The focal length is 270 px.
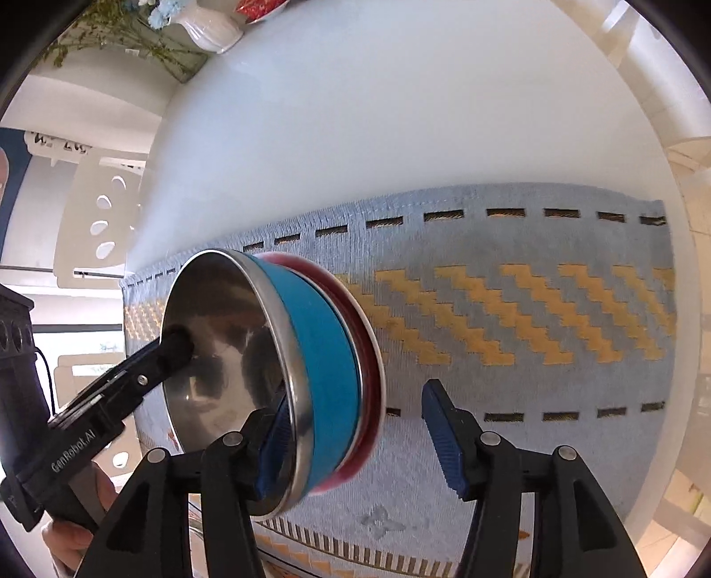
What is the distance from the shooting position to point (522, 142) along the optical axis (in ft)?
0.449

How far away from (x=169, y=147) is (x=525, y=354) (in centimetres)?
58.5

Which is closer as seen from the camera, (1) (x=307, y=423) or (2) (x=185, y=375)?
(1) (x=307, y=423)

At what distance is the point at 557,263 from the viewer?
0.131 metres

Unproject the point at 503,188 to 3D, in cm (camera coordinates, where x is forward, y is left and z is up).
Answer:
(14.4, -9.2, 8.0)

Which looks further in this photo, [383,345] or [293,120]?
[293,120]

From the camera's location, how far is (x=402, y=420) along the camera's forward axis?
170 millimetres

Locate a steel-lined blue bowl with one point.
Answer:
(320, 369)

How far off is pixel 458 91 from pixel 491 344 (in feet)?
0.637

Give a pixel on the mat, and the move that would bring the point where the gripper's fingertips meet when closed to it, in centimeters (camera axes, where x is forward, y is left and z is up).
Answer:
(533, 311), offset (0.9, -10.2, 3.9)

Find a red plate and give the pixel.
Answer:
(371,355)

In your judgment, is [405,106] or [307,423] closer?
[307,423]

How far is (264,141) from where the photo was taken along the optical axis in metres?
0.229

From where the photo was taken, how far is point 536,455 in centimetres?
6.9

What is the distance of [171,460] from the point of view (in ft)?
0.209

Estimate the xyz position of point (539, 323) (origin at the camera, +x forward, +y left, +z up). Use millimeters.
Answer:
(136, -106, -5)

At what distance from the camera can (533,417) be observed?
13.6cm

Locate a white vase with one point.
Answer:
[213,31]

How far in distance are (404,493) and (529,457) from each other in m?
0.131

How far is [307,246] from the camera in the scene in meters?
0.201

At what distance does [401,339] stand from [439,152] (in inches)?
5.22
